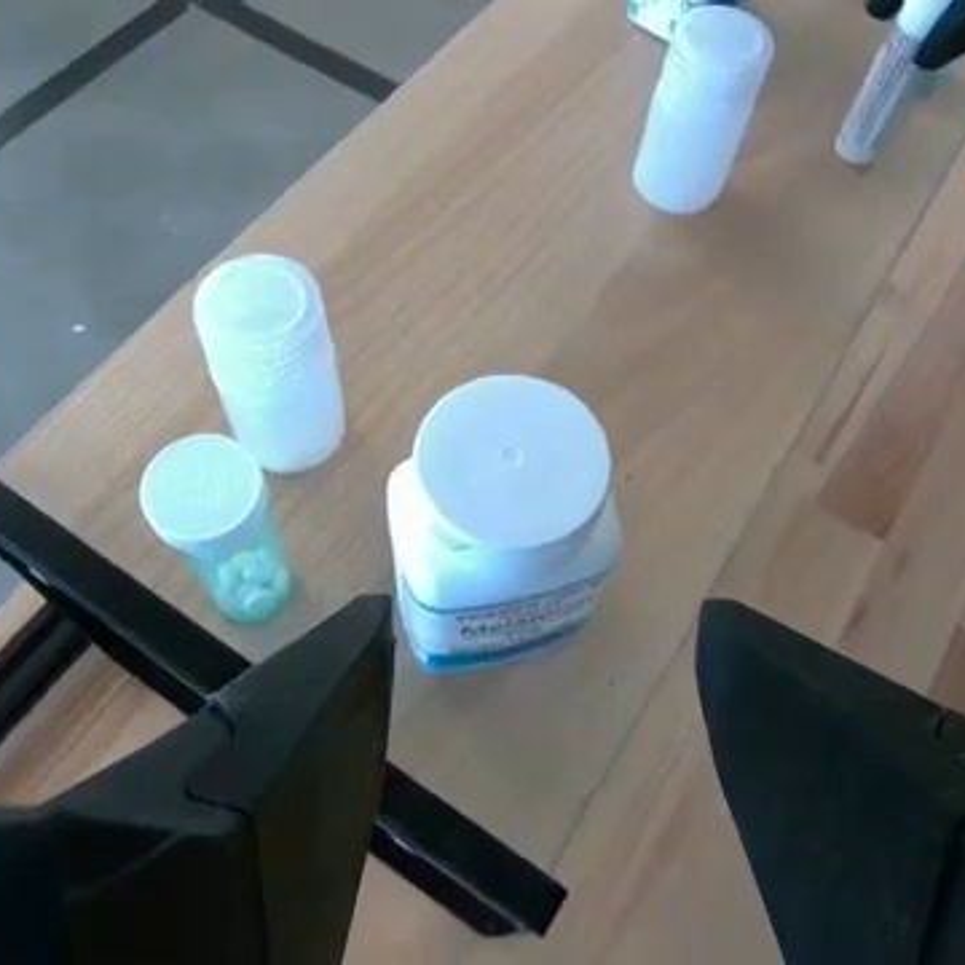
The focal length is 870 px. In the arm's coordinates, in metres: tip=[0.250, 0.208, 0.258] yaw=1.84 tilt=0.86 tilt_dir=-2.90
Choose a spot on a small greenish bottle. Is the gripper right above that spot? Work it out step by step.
Small greenish bottle: pixel (215, 526)
Spot straight below the gripper: (510, 808)
Error right in the image ≈ -0.066 m
Error up in the image ≈ 0.046 m
Image right, in the arm's axes = (cos(yaw), sin(yaw)) = (cos(1.84), sin(1.84)) = (-0.266, 0.964)
Image up, in the arm's axes = (-sin(yaw), cos(yaw)) = (-0.964, -0.266)
Move = error right · image right + error up · image up = -0.066 · (-0.266, 0.964) + 0.046 · (-0.964, -0.266) = (-0.027, -0.076) m
New position = tip + move = (0.250, 0.208) + (-0.027, -0.076) = (0.223, 0.132) m
Distance to move = √((-0.027)² + (-0.076)²) = 0.081 m
Lined up (within 0.02 m)? 0.081 ≥ 0.02, so no
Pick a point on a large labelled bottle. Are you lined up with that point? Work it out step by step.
Large labelled bottle: pixel (505, 524)
Spot straight below the gripper: (510, 808)
Error right in the image ≈ -0.005 m
Error up in the image ≈ 0.038 m
Image right, in the arm's axes = (cos(yaw), sin(yaw)) = (cos(1.84), sin(1.84)) = (-0.266, 0.964)
Image up, in the arm's axes = (-sin(yaw), cos(yaw)) = (-0.964, -0.266)
Move = error right · image right + error up · image up = -0.005 · (-0.266, 0.964) + 0.038 · (-0.964, -0.266) = (-0.035, -0.015) m
New position = tip + move = (0.250, 0.208) + (-0.035, -0.015) = (0.215, 0.193) m
Distance to move = √((-0.035)² + (-0.015)²) = 0.038 m
Lined up (within 0.02 m)? 0.038 ≥ 0.02, so no
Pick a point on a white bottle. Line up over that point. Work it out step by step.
White bottle: pixel (272, 360)
Spot straight below the gripper: (510, 808)
Error right in the image ≈ -0.061 m
Error up in the image ≈ 0.095 m
Image right, in the arm's axes = (cos(yaw), sin(yaw)) = (cos(1.84), sin(1.84)) = (-0.266, 0.964)
Image up, in the arm's axes = (-sin(yaw), cos(yaw)) = (-0.964, -0.266)
Move = error right · image right + error up · image up = -0.061 · (-0.266, 0.964) + 0.095 · (-0.964, -0.266) = (-0.075, -0.084) m
New position = tip + move = (0.250, 0.208) + (-0.075, -0.084) = (0.175, 0.124) m
Distance to move = √((-0.075)² + (-0.084)²) = 0.113 m
Lined up to begin with (within 0.02 m)? 0.113 ≥ 0.02, so no
